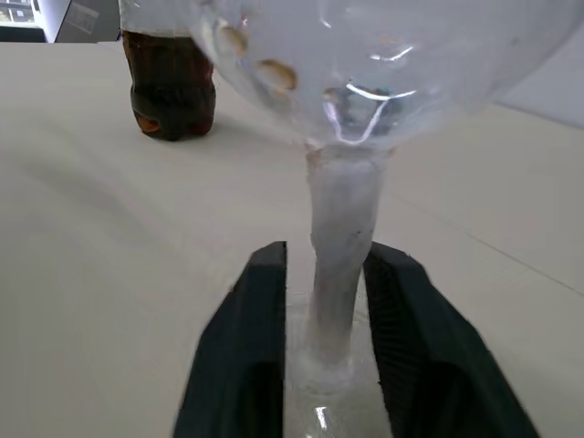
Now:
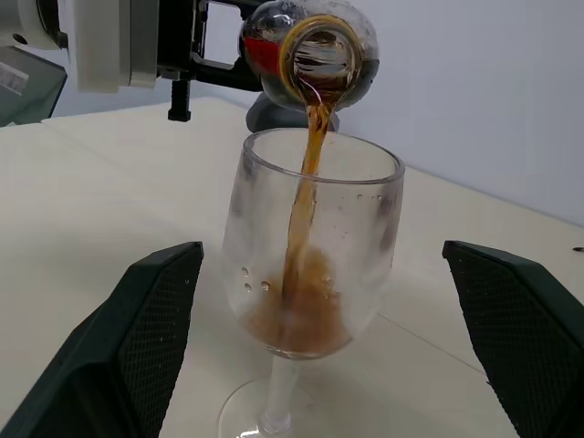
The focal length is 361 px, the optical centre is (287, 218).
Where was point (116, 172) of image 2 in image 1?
hidden
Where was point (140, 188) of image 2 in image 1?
hidden
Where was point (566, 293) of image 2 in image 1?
on the gripper
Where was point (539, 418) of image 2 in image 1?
on the gripper
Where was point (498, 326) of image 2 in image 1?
on the gripper
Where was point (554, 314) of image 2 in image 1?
on the gripper
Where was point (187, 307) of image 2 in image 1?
on the gripper
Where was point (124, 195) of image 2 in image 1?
hidden
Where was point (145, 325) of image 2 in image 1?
on the gripper
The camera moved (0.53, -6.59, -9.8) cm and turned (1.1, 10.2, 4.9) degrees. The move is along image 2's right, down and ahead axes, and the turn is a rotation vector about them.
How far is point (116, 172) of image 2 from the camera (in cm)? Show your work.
In image 1: hidden, so can't triangulate
Depth by eye ≈ 49.1 cm
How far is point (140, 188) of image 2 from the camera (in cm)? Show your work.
In image 1: hidden, so can't triangulate
Depth by eye ≈ 46.2 cm
